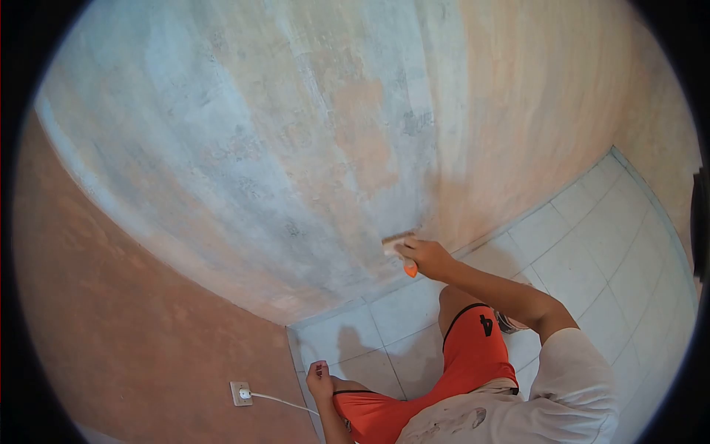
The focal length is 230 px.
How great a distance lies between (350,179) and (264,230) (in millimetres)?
233

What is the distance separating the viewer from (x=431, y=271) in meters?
0.484

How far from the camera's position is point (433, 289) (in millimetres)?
933

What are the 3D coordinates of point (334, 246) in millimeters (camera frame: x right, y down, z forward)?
(-75, 60, 631)

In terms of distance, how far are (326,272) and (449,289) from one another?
1.302ft

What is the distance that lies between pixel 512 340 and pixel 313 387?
82.1 cm

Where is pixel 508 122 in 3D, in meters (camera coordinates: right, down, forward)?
(0.402, -0.280, 0.479)

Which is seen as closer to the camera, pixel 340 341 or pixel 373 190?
pixel 373 190

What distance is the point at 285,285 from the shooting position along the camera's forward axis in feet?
2.283

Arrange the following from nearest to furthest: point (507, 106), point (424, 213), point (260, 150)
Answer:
point (260, 150)
point (507, 106)
point (424, 213)

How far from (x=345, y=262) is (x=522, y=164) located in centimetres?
70.5

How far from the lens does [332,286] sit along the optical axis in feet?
2.612

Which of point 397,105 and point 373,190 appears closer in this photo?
point 397,105

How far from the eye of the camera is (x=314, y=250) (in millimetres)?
615

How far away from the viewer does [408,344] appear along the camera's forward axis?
0.868m

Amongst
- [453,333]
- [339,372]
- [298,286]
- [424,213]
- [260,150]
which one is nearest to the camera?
[260,150]

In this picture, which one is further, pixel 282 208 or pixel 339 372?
pixel 339 372

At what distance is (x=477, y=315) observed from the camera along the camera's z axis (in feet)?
1.740

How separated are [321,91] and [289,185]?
199 mm

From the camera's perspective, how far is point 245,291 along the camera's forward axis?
64.8 cm

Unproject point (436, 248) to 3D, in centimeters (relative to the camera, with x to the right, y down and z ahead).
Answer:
(17.1, 5.2, 49.9)

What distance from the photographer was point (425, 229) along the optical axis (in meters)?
0.717

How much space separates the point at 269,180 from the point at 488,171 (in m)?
0.611
